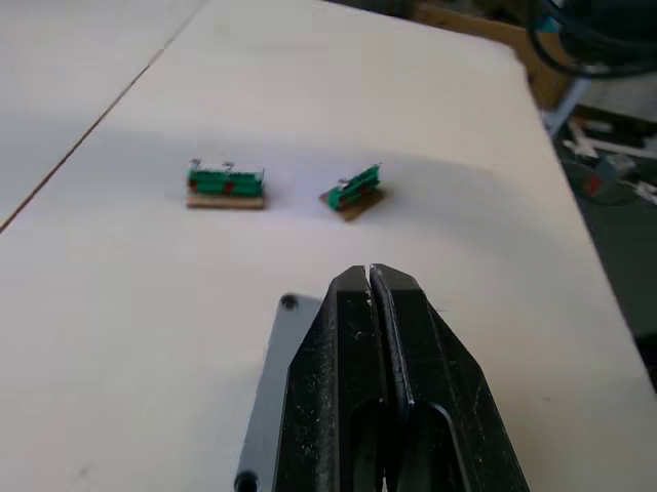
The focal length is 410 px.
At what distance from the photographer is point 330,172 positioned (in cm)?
30.3

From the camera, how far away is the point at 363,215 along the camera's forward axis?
0.283 m

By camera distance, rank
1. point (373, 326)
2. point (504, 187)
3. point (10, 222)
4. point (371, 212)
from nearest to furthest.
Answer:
point (373, 326), point (10, 222), point (371, 212), point (504, 187)

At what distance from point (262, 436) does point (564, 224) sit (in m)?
0.295

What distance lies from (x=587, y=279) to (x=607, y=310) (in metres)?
0.025

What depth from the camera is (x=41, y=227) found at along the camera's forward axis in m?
0.226

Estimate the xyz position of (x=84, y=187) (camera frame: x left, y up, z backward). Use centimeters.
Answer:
(15.4, 3.6, -25.0)

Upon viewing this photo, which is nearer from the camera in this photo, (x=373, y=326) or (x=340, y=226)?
(x=373, y=326)

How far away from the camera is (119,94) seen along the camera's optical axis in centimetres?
31.7

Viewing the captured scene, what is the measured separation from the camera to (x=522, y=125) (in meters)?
0.416

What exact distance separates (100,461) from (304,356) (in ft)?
0.477

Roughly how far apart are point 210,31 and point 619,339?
0.452 metres

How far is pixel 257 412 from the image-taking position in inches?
5.50

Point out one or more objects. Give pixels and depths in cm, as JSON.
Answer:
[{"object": "lid", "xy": [266, 402], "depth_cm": 14.2}]

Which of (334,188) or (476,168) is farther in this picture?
(476,168)

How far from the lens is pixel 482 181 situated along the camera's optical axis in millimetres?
336

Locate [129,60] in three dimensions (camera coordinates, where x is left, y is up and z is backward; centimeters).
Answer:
(17.7, 16.2, -35.2)

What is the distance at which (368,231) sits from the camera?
0.274 meters
